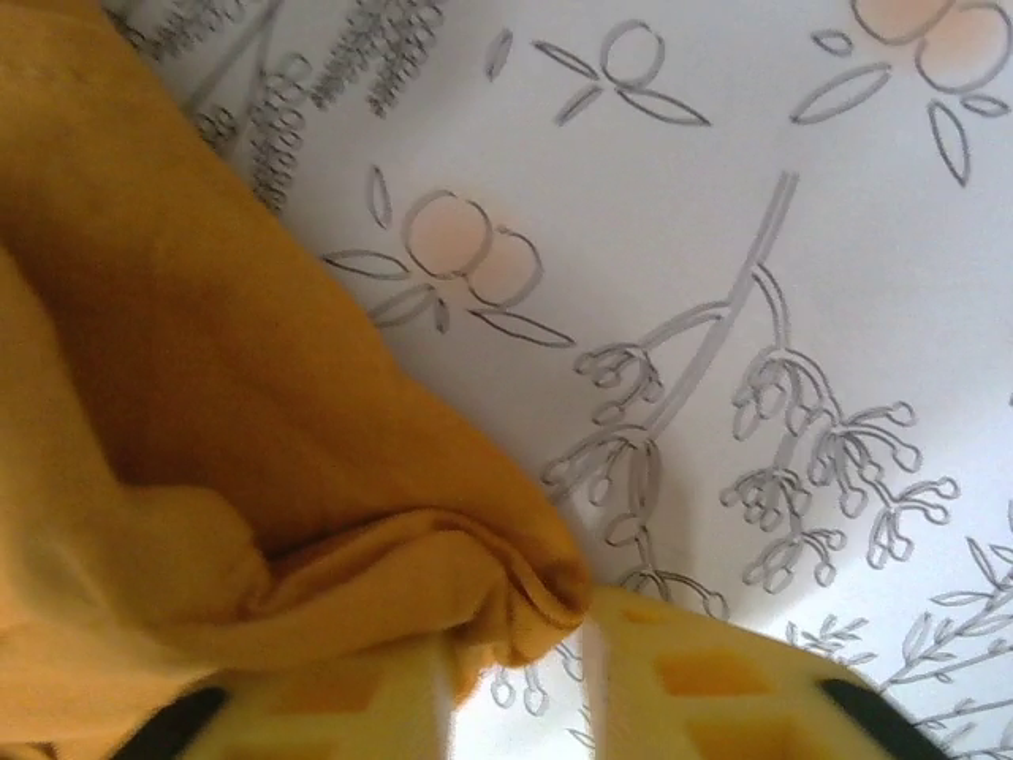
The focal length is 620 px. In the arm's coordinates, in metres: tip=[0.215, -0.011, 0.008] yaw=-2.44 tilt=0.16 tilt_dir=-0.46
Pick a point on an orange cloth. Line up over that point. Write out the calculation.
Orange cloth: pixel (233, 491)
Spot straight below the gripper: (519, 615)
Offset right in the image ≈ -0.036 m
Offset up in the image ≈ 0.025 m
Image right, in the arm's axes = (cos(yaw), sin(yaw)) = (cos(-2.44), sin(-2.44)) = (-0.764, -0.645)
Image up, in the arm's axes = (-sin(yaw), cos(yaw)) = (0.645, -0.764)
Move = offset right * image right + offset up * image up = -0.036 * (-0.764, -0.645) + 0.025 * (0.645, -0.764) = (0.044, 0.004) m
Target = tip + move = (0.215, -0.011) + (0.044, 0.004) = (0.259, -0.007) m
Length of the move = sqrt(0.044^2 + 0.004^2) = 0.044 m
Lined up to begin with (within 0.02 m)? 0.044 >= 0.02, so no
